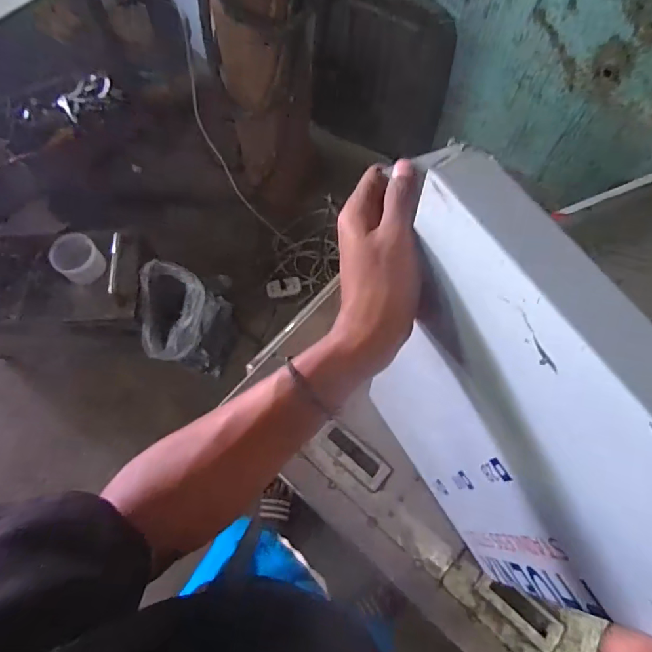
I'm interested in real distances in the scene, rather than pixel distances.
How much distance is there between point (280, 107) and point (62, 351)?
96.8cm

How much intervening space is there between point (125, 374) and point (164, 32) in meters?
1.208

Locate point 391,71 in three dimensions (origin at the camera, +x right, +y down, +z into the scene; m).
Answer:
(0.227, -0.886, 1.623)

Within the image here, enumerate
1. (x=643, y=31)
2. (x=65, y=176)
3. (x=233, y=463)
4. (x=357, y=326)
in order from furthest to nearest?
(x=65, y=176)
(x=643, y=31)
(x=233, y=463)
(x=357, y=326)

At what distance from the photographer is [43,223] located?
1.665 m

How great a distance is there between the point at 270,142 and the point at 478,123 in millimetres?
656

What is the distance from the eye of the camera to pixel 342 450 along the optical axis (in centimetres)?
68.6

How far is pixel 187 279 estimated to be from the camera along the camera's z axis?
133.2cm

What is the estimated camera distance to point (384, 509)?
2.175 ft

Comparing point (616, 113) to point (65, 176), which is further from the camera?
point (65, 176)

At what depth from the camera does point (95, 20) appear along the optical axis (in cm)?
135.5

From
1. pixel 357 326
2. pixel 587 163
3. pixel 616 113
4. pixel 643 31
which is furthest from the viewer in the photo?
pixel 587 163

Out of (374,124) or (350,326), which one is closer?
(350,326)

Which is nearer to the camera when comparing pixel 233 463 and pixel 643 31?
pixel 233 463

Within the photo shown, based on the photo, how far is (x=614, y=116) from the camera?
1.154m

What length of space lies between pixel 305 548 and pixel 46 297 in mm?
1035

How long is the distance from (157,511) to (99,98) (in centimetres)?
172.0

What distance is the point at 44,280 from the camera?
1308mm

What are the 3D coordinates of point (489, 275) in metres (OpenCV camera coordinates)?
(0.089, -0.028, 0.252)

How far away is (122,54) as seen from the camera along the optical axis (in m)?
1.551

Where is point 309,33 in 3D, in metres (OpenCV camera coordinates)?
(-0.041, -0.713, 1.134)

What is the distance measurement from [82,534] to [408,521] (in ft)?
1.569

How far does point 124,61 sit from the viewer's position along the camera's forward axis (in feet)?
5.127
